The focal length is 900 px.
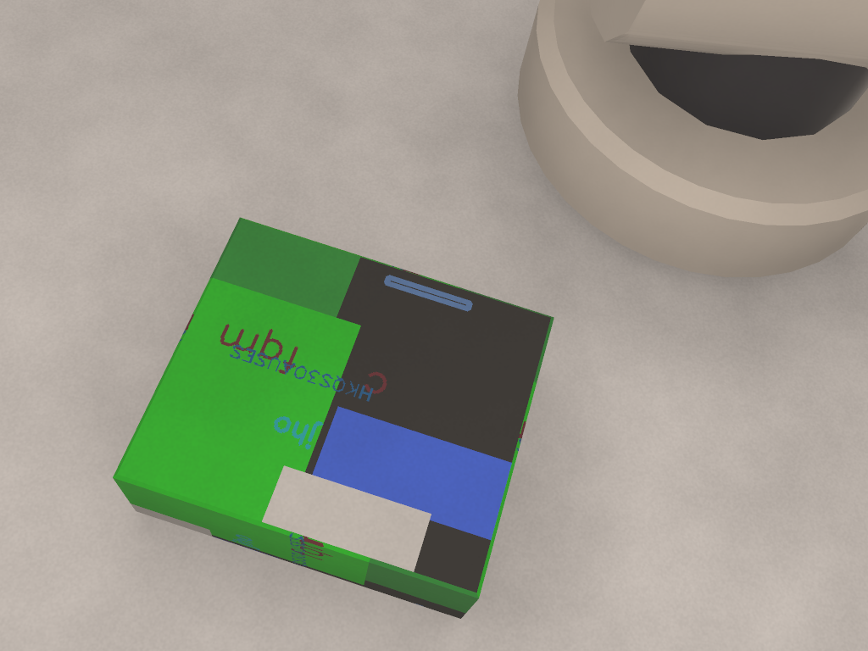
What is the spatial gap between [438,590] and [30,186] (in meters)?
0.16

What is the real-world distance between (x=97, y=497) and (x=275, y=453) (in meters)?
0.05

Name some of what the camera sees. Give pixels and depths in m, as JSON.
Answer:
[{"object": "box", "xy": [341, 418], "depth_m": 0.197}]

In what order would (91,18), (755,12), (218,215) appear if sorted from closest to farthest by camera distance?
(755,12)
(218,215)
(91,18)

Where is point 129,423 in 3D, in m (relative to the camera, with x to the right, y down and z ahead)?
(-0.075, 0.024, 0.220)

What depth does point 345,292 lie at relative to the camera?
21.1cm

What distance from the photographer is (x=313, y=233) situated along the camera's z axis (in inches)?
9.86

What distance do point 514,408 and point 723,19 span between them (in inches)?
3.73

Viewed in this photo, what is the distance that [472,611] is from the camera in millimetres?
210

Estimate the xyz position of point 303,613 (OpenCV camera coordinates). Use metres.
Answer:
(-0.030, 0.066, 0.205)

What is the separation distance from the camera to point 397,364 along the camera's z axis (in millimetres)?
205

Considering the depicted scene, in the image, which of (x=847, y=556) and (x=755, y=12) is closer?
(x=755, y=12)

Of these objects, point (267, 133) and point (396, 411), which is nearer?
point (396, 411)

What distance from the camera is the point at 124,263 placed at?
0.787ft

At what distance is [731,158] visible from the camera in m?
0.23

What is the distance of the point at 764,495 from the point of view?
231 mm

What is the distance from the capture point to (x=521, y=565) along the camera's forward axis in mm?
216

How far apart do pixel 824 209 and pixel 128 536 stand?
190mm
